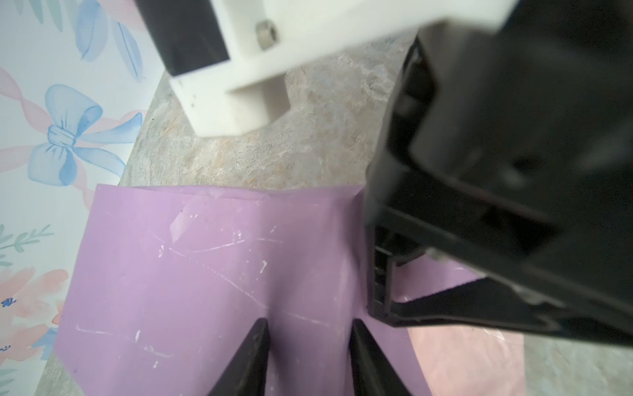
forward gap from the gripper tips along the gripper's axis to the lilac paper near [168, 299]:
3 cm.
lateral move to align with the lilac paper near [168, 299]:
8 cm left.
